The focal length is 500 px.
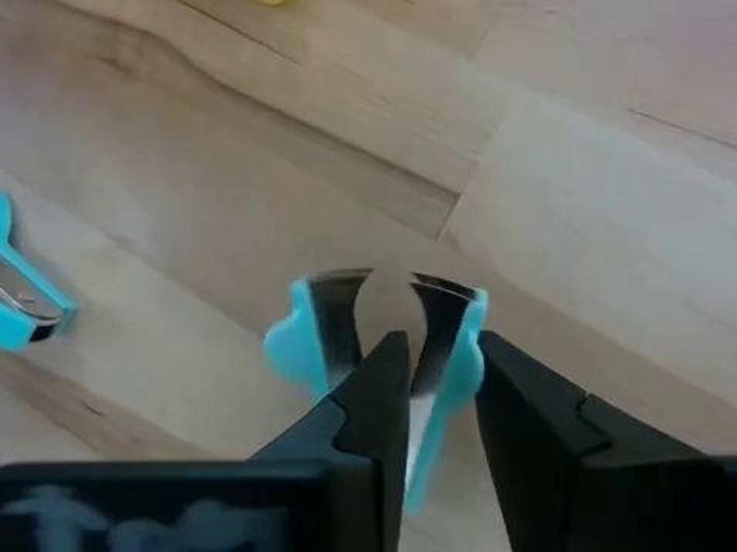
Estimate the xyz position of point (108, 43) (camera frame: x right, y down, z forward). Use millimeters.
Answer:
(-77, -69, 153)

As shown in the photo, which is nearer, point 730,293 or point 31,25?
point 730,293

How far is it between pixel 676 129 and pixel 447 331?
71 millimetres

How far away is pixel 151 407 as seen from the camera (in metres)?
0.145

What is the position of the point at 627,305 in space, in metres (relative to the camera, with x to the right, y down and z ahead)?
(0.061, 0.007, 0.113)

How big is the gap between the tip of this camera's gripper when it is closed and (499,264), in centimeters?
2.8

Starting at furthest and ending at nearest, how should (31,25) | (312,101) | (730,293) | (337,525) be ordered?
(31,25)
(312,101)
(730,293)
(337,525)

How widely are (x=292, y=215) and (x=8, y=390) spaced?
0.342 ft

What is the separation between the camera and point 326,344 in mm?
110

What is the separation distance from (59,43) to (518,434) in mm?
171

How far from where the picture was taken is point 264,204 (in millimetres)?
137

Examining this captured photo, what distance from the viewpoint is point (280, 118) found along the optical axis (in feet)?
0.449

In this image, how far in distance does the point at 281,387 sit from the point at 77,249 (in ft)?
0.247

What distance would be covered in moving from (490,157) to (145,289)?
102 millimetres

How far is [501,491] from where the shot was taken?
0.286ft

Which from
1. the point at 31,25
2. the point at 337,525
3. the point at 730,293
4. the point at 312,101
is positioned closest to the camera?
the point at 337,525

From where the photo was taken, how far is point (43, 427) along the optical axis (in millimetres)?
154

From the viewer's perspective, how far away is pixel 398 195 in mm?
128

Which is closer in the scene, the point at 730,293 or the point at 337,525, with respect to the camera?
the point at 337,525

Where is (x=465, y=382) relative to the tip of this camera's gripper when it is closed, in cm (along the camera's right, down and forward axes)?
(0.3, 0.6, 0.1)

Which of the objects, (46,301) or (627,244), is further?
(46,301)

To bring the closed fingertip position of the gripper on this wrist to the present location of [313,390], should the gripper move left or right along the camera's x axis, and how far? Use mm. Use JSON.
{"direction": "left", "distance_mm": 30}

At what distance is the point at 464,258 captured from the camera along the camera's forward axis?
0.403ft

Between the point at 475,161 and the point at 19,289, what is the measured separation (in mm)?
128

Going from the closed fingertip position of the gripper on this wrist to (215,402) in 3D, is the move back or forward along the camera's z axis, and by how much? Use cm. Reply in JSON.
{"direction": "forward", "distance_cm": 3.1}

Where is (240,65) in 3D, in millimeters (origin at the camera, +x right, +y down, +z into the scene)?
(-35, -58, 141)

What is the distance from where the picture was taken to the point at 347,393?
76 millimetres
